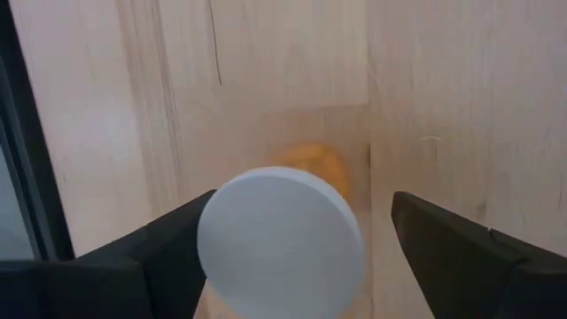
(1) Estimate the real-world distance between the spot at pixel (480, 305) and the spot at pixel (190, 206). Roughly is fine. Use a full sentence.
Solution: The real-world distance between the spot at pixel (480, 305) and the spot at pixel (190, 206) is approximately 0.08 m.
(2) What is the distance between the camera and the spot at pixel (265, 125)? Roughly is fine. Use a full sentence.
Solution: The camera is separated from the spot at pixel (265, 125) by 0.13 m.
(3) How much is the distance from the spot at pixel (504, 277) to the spot at pixel (265, 125)? Roughly is fine. Use a full sentence.
Solution: The 3D distance between the spot at pixel (504, 277) and the spot at pixel (265, 125) comes to 0.10 m.
(4) Estimate the camera's range to the spot at pixel (309, 155). Roughly is fine. Use a full sentence.
Solution: The spot at pixel (309, 155) sits 0.13 m from the camera.
(5) So how far away from us is the spot at pixel (190, 206) in this picture? Roughly is fine. Use a full sentence.
Solution: From where the picture was taken, the spot at pixel (190, 206) is about 0.09 m away.
(6) Is the spot at pixel (213, 159) further away from the camera than the spot at pixel (451, 291)?
Solution: Yes.
